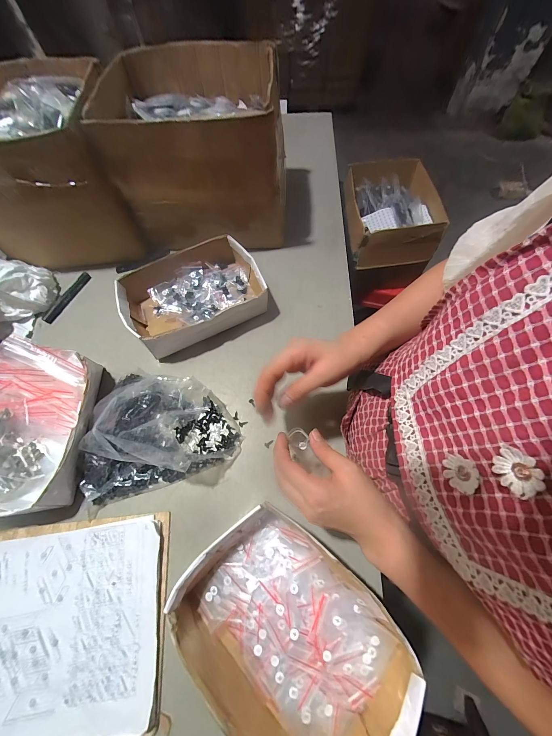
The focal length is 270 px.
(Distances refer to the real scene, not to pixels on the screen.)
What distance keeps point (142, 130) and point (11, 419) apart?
491mm

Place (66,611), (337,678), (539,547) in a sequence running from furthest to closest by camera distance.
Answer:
1. (66,611)
2. (337,678)
3. (539,547)

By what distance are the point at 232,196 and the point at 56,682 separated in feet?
2.42

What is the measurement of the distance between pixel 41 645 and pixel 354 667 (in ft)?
1.24

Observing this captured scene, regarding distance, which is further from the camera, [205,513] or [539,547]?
[205,513]

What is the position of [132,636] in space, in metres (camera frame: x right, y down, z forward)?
(-0.176, 0.330, 0.328)

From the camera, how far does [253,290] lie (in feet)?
1.81

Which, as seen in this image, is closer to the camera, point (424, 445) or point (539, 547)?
point (539, 547)

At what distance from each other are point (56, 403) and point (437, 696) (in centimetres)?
146.0

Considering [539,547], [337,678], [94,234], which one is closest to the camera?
[539,547]

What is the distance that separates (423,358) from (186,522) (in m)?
0.38

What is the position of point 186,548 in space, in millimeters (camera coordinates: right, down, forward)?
(-123, 248, 367)

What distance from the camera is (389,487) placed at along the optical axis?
30.1 cm

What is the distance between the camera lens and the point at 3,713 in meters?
0.30

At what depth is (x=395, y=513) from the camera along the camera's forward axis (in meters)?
0.28

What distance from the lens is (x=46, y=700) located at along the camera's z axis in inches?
11.95

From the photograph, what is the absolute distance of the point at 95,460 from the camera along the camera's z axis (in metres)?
0.40

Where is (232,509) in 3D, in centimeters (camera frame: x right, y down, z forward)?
(-6.3, 20.7, 38.8)

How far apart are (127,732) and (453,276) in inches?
23.95

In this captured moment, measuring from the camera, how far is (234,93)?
2.014 ft

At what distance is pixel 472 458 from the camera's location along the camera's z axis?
0.618ft

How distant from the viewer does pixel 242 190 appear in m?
0.50

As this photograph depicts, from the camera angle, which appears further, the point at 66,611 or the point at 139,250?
the point at 139,250
